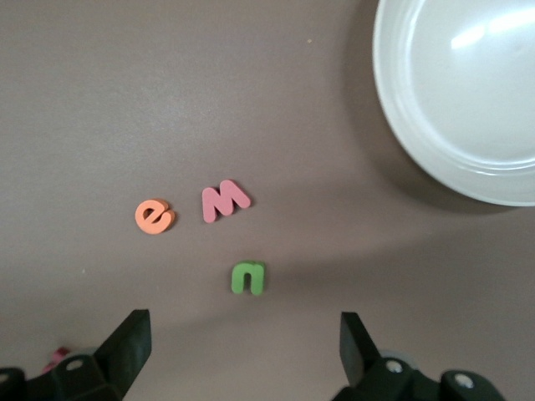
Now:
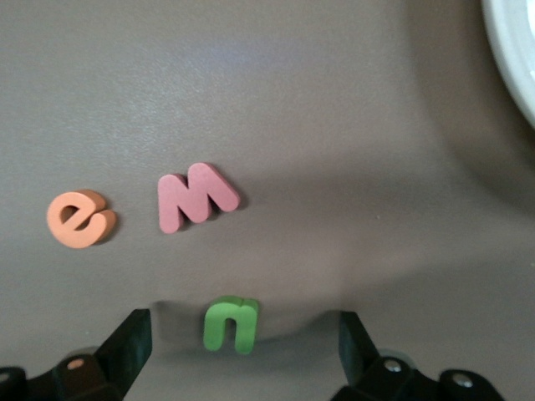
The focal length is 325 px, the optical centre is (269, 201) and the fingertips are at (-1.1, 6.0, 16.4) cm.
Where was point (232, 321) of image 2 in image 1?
[249, 275]
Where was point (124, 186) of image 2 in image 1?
[179, 195]
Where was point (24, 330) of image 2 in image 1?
[117, 288]
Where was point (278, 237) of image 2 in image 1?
[275, 223]
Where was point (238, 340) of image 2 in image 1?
[253, 286]
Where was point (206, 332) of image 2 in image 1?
[233, 281]
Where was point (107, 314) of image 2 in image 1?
[170, 275]
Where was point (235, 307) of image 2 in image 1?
[250, 266]
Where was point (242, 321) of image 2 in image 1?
[255, 274]
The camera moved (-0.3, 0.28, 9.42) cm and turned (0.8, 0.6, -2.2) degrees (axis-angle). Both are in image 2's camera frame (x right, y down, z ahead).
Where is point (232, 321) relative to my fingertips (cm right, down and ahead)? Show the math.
Match in image 1: (249, 275)
Lens distortion: small
Corrected for the turn = (249, 275) rotated by (-0.8, -0.6, 2.2) degrees = (243, 279)
Parallax in y = 279 − 321 = -42 px
Pixels from centre = 279 − 201 = 78 px
Depth = (focal length × move down − pixels from centre × move ahead) ÷ parallax = (325 × 0.28 − 78 × 9.42) ÷ (-42) = (91 − 734.76) ÷ (-42) = -643.76 ÷ (-42) = 15.3 cm
Right of the camera = (x − centre x) × depth ÷ focal length = (232 − 269) × 15.3 ÷ 325 = -1.7 cm
Down from the camera = (y − centre y) × depth ÷ focal length = (321 − 201) × 15.3 ÷ 325 = 5.6 cm
Offset = (right, down, depth) − fingertips = (-1.7, 5.6, 15.3) − (-1.1, 6.0, 16.4) = (-0.6, -0.4, -1.1) cm
Between the fingers? yes
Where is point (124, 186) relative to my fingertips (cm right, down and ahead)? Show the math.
Match in image 1: (179, 195)
Lens distortion: small
Corrected for the turn = (179, 195) rotated by (-0.8, -0.6, 2.2) degrees = (176, 196)
Parallax in x = 176 − 124 = 52 px
Pixels from centre = 176 − 269 = -93 px
Depth = (focal length × move right − pixels from centre × move ahead) ÷ parallax = (325 × (-0.3) − (-93) × 9.42) ÷ 52 = (-97.5 − (-876.06)) ÷ 52 = 778.56 ÷ 52 = 15.0 cm
Right of the camera = (x − centre x) × depth ÷ focal length = (124 − 269) × 15.0 ÷ 325 = -6.7 cm
Down from the camera = (y − centre y) × depth ÷ focal length = (186 − 201) × 15.0 ÷ 325 = -0.7 cm
Offset = (right, down, depth) − fingertips = (-6.7, -0.7, 15.0) − (-1.1, 6.0, 16.4) = (-5.6, -6.7, -1.4) cm
Between the fingers? no
